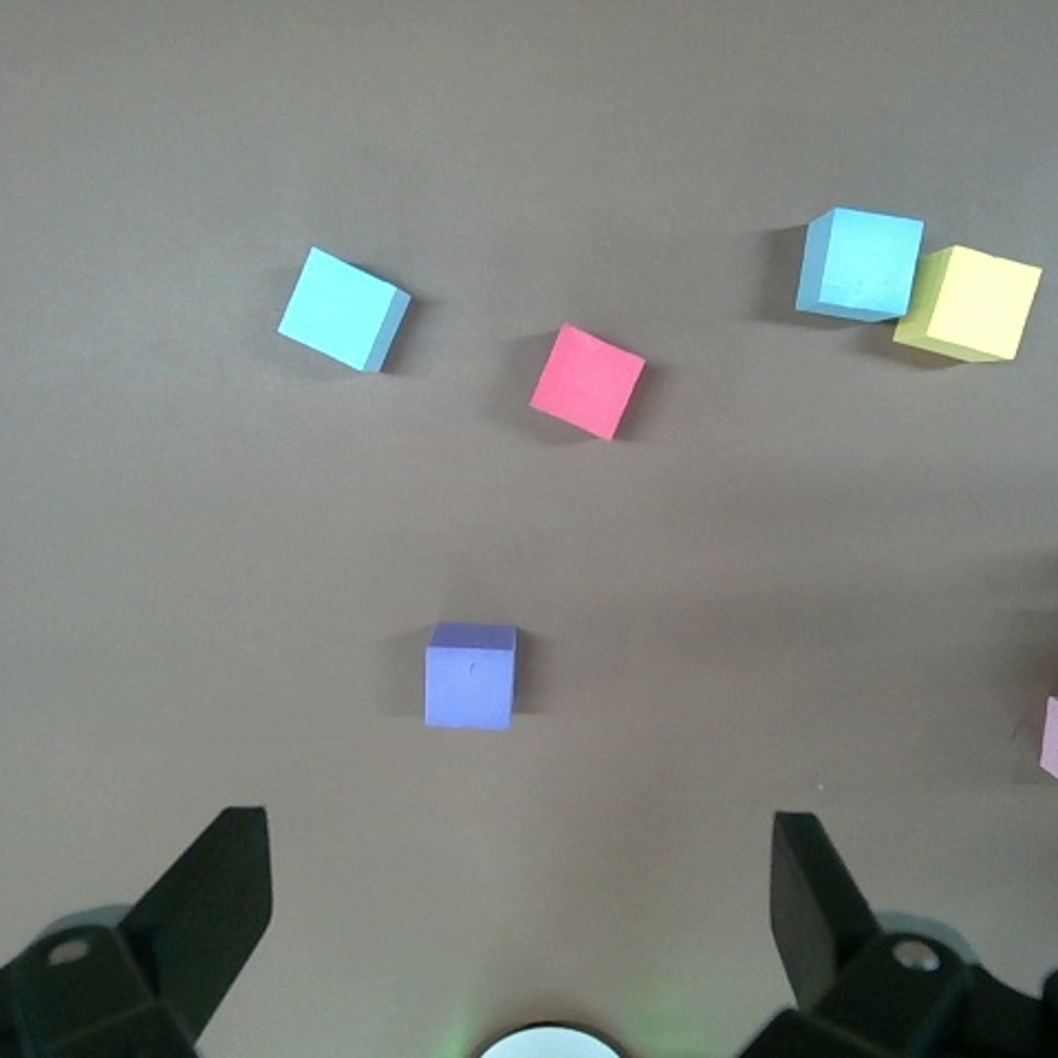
**Question:** To avoid crossing, the arm entering from the image's left edge should take which object, the purple cube near (470, 660) or the yellow block near (970, 303)?
**Answer:** the purple cube

**Question:** Would the yellow block near (970, 303) have to shift right in the image to move horizontally toward the pink block near (589, 380)?
**Answer:** no

**Question:** If the photo is revealed on screen with a downward wipe, which of the purple cube near (470, 660) or the pink block near (589, 380) shows up first?
**Answer:** the pink block

